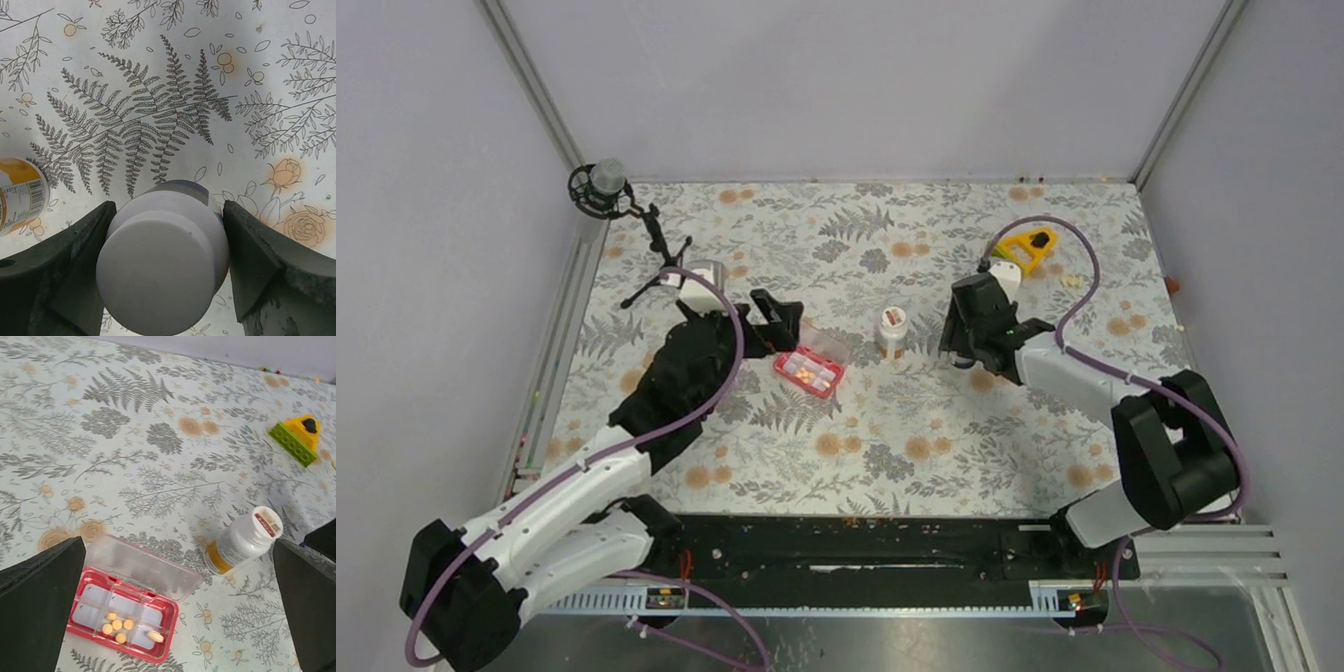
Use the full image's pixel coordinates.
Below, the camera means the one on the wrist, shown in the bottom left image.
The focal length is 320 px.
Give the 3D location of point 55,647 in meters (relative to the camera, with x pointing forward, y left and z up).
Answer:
(0.118, 0.041, -0.052)

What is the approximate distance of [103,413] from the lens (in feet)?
1.556

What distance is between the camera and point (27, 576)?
98 mm

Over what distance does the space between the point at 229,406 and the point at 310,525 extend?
10.17 inches

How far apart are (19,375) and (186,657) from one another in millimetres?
426

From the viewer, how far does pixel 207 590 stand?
391mm

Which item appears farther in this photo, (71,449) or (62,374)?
(62,374)

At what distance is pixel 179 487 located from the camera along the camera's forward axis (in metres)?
0.456

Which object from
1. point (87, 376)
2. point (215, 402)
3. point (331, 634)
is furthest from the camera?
point (215, 402)

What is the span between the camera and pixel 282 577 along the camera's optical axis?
0.440 ft

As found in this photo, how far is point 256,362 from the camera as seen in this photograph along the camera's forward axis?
718mm

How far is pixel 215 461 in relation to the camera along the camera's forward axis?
509 millimetres

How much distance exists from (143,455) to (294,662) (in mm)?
334

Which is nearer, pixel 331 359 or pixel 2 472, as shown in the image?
pixel 2 472

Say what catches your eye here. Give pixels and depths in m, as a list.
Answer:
- red tray [87, 613]: 0.327 m

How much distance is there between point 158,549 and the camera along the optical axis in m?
0.396

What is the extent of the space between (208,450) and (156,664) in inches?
12.74

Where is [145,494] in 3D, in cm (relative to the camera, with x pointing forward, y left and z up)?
(43.0, 2.9, 1.3)
